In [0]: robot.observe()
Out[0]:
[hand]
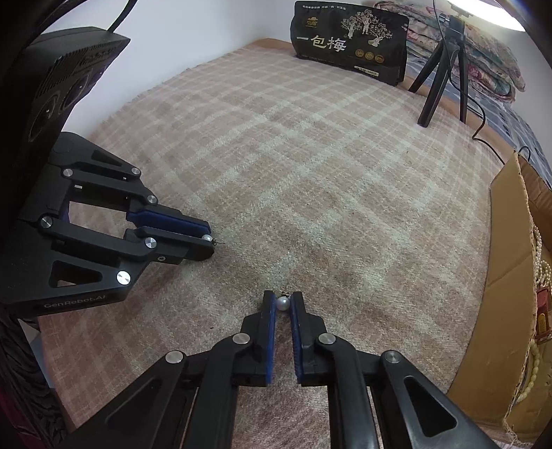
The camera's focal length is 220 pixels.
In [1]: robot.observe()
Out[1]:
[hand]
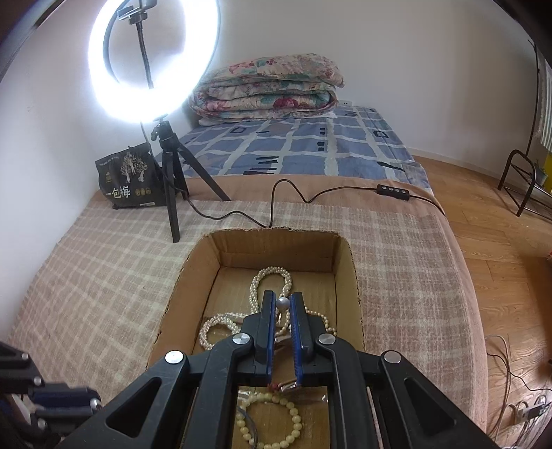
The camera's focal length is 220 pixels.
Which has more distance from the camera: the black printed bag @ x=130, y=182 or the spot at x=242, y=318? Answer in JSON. {"estimate": "black printed bag @ x=130, y=182"}
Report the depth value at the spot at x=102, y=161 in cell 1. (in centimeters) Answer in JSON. {"estimate_cm": 40.2}
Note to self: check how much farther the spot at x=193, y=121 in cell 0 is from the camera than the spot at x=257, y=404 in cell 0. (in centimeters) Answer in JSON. {"estimate_cm": 14.4}
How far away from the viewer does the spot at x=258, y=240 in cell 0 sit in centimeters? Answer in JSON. {"estimate_cm": 14.3}
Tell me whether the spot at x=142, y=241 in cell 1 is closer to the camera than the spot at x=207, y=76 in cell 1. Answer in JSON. {"estimate": true}
